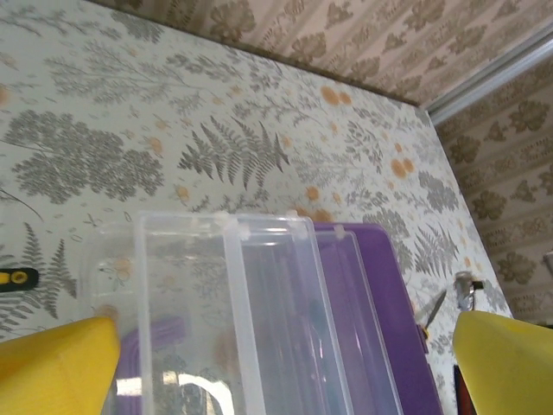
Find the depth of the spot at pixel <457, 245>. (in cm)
The spot at pixel <457, 245> sits about 63.3cm away.
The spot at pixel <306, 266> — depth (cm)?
That's 25.0cm.
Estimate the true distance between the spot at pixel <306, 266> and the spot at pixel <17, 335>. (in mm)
Roughly 209mm.
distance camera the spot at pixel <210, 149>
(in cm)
Looks like 39.0cm.
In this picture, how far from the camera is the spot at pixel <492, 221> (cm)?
Depth: 73.0cm.
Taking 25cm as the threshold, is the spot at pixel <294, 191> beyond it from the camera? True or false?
True.
